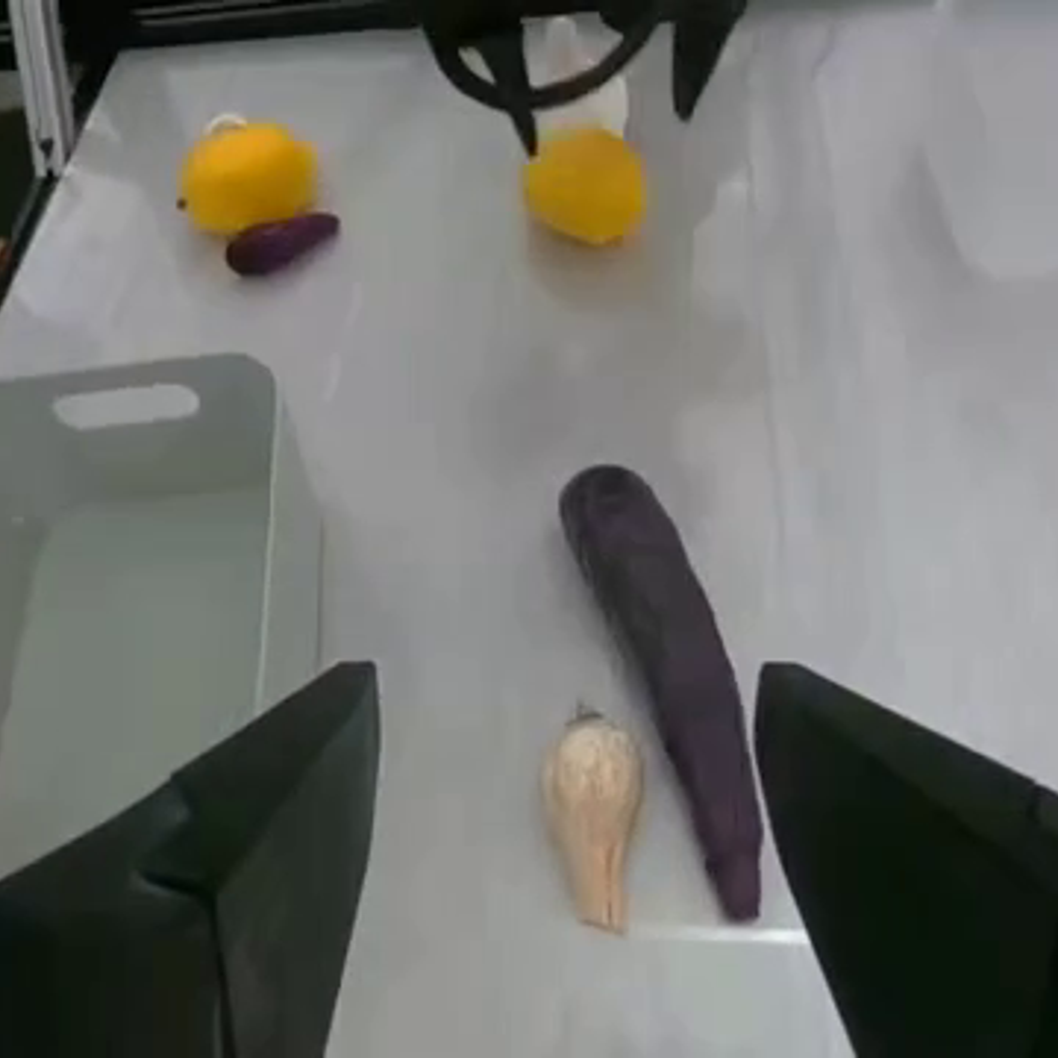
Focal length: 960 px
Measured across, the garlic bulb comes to 3 cm.
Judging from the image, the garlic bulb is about 6 cm long.
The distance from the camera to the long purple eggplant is 32 cm.
